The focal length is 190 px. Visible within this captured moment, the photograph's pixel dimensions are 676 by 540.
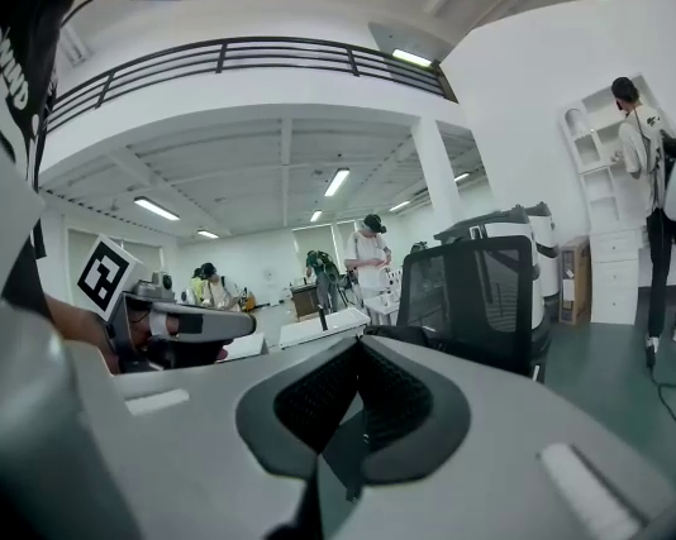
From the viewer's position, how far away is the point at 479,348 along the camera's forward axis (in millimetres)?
476

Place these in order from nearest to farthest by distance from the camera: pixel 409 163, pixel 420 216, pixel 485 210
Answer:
1. pixel 409 163
2. pixel 485 210
3. pixel 420 216

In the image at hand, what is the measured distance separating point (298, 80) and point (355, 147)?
1541 millimetres

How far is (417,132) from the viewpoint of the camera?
181.6 centimetres

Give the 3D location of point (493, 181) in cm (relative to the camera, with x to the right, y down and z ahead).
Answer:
(200.5, -110.8, 184.7)

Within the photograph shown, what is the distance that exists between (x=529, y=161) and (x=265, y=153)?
3435 millimetres

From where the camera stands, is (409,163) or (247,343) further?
(409,163)

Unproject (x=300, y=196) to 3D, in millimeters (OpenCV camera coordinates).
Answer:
(-923, -1741, 4379)

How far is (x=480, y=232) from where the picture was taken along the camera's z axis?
1093 millimetres

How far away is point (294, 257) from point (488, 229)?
18.357 feet

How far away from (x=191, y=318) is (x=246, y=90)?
2026 millimetres

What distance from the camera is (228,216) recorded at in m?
4.630

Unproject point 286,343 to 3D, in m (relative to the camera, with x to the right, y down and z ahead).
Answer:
(-0.367, 0.525, 1.344)

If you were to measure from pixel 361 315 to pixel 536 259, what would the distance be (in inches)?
55.39

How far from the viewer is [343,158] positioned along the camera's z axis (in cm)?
299.4

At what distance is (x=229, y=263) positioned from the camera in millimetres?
5668

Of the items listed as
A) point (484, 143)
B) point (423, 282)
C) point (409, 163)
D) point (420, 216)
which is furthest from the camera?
point (420, 216)

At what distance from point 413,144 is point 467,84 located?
1274 mm

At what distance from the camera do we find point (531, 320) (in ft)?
1.143

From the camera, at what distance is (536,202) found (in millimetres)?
1386

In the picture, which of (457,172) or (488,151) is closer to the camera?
(488,151)

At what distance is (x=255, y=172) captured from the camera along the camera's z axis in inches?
113.05

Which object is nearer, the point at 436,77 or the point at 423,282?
the point at 423,282
